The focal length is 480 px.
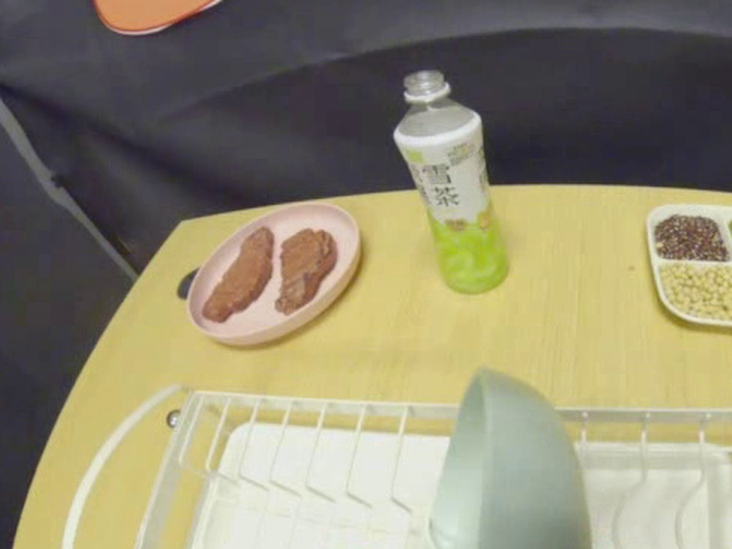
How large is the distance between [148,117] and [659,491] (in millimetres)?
800

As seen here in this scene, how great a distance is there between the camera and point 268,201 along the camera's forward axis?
2.398 ft

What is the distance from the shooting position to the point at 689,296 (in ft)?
1.092

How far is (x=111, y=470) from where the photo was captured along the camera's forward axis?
1.351ft

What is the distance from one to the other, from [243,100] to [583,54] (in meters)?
0.420

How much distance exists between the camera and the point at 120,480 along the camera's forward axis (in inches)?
15.63

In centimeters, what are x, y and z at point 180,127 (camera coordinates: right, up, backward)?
(-28.5, 26.2, -65.4)

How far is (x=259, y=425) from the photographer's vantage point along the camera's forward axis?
14.67 inches

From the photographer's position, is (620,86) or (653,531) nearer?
(653,531)

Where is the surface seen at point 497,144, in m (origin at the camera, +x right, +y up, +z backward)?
(0.150, 0.189, -0.560)

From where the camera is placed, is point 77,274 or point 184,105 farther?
point 77,274

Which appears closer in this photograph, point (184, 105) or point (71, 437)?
point (71, 437)

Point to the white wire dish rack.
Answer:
[220, 480]

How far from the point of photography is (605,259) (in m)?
0.418

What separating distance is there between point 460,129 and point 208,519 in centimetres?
37.7

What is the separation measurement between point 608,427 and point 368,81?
0.498m

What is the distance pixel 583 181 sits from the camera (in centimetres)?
55.7

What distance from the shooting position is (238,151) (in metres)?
0.670
